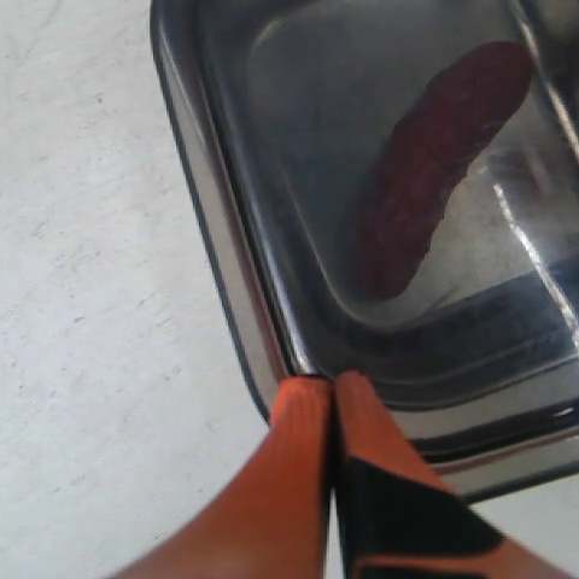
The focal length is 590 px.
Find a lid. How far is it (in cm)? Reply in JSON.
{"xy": [520, 327], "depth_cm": 20.4}
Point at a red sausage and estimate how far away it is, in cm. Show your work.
Pixel: (436, 169)
Edges: (352, 284), (504, 41)
Apparent size = √((504 - 352)² + (284 - 41)²) = 287 px
True size ≈ 9.5 cm
Depth = focal length × true size / apparent size = 590 × 9.5 / 287 = 19.5 cm
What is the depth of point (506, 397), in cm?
20.0
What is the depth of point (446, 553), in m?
0.062
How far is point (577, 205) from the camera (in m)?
0.207
